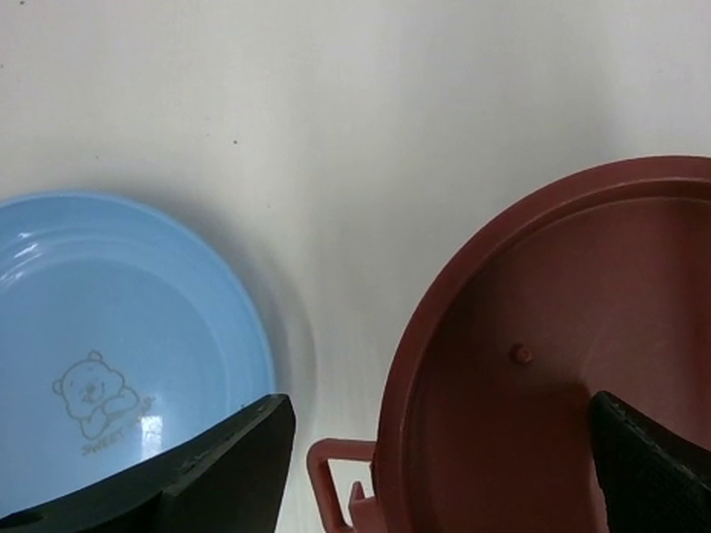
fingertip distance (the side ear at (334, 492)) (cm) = 9.0
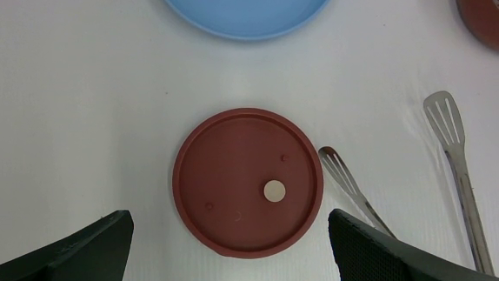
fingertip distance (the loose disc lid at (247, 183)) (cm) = 18.2
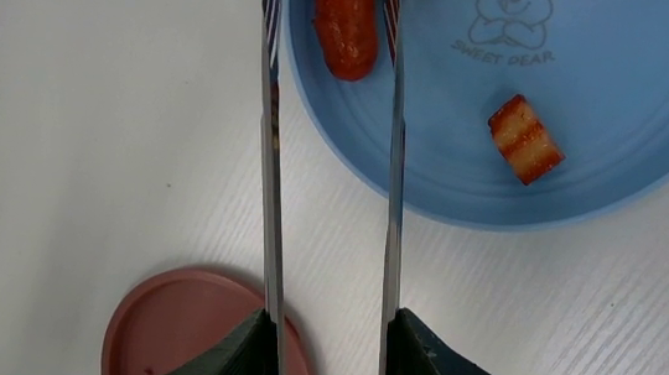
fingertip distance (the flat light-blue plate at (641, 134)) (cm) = 16.1
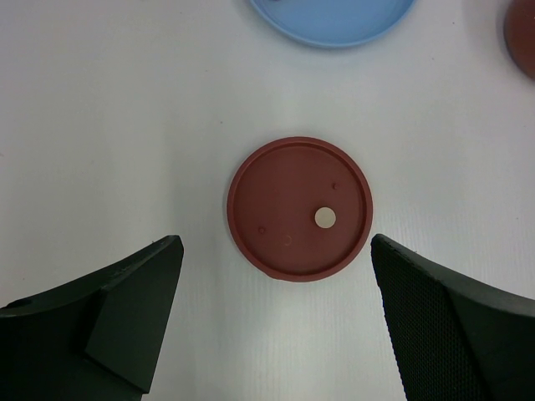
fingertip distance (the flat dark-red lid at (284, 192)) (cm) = 18.4
